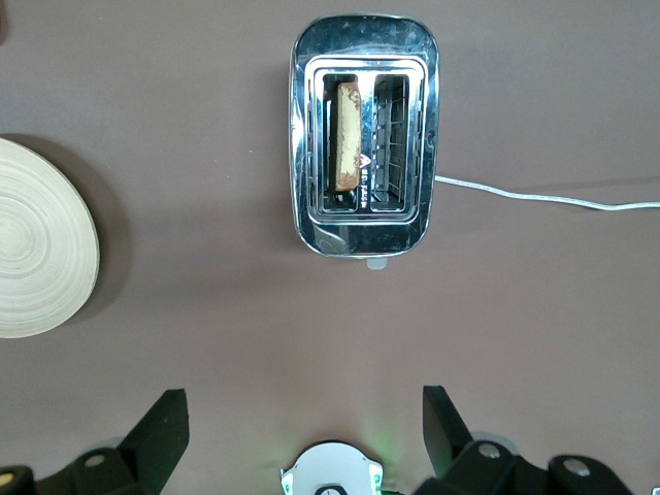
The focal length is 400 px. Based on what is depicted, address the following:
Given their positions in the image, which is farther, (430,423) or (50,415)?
(50,415)

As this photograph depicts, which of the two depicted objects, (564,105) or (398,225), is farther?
(564,105)

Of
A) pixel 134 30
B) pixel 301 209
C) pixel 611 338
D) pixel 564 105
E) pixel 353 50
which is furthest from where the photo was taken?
pixel 611 338

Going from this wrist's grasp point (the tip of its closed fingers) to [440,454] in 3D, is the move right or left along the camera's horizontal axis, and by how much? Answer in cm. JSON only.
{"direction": "right", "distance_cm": 4.5}

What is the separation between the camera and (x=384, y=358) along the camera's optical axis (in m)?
0.69

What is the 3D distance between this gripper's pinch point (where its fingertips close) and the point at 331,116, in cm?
32.3

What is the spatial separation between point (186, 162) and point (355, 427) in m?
0.54

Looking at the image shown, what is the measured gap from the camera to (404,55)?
0.39 metres

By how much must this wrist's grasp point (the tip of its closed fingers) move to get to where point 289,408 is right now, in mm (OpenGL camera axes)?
(-66, -226, -547)

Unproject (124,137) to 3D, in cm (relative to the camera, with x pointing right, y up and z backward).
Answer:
(-30.4, 16.3, -57.8)

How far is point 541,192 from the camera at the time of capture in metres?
0.62

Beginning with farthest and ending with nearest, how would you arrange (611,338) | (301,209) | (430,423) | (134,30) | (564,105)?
(611,338) > (564,105) > (134,30) > (301,209) > (430,423)

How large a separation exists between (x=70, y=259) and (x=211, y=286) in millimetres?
208

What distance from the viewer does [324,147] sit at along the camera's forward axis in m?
0.42

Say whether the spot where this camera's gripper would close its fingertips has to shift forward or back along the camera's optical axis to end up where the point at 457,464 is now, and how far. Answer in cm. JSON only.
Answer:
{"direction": "back", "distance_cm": 6.2}

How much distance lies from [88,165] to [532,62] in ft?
2.18

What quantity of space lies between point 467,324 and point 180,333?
0.48 m

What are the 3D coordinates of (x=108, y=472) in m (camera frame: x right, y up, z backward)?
(-0.056, -0.056, -0.099)

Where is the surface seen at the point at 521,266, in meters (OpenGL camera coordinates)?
(0.309, -0.029, -0.651)

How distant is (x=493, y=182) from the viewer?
61.1 centimetres

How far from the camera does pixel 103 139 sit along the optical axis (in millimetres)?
578

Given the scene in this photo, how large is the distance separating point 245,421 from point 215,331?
184 mm

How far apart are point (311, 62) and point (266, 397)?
554mm

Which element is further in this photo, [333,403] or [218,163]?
[333,403]

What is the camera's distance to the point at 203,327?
66.3cm

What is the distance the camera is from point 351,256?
0.45m

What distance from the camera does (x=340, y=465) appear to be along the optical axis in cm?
69.5
